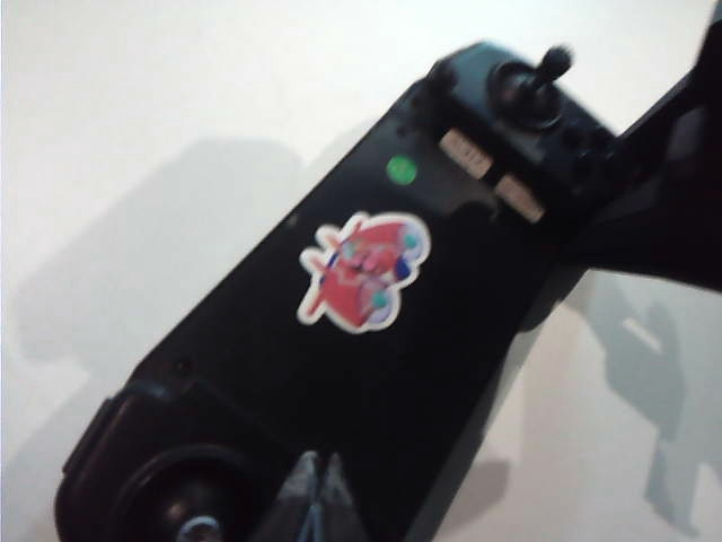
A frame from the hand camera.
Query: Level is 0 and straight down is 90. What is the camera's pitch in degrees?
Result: 62°
